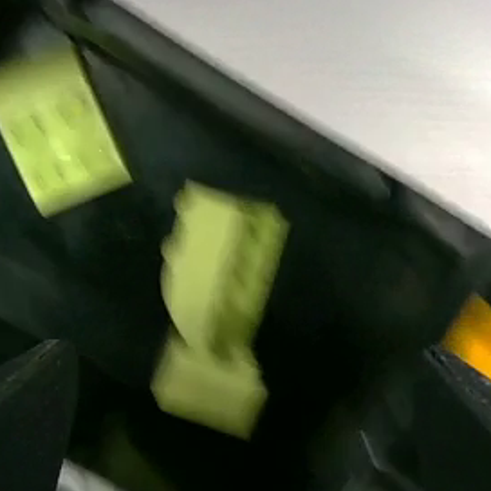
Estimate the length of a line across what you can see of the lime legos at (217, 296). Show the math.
Physical size ≈ 7.6 cm
Opposite edges: (201, 424), (230, 196)
Size in the image = √((230 − 201)² + (424 − 196)²) = 230 px
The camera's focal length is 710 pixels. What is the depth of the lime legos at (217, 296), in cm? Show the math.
Depth = focal length × physical size ÷ size in the image = 710 × 7.6 ÷ 230 = 23.5 cm
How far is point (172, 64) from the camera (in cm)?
16.8
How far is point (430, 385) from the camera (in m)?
0.134
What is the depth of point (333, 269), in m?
0.257
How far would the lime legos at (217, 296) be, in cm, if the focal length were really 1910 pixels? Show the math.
Depth = focal length × physical size ÷ size in the image = 1910 × 7.6 ÷ 230 = 63.1 cm
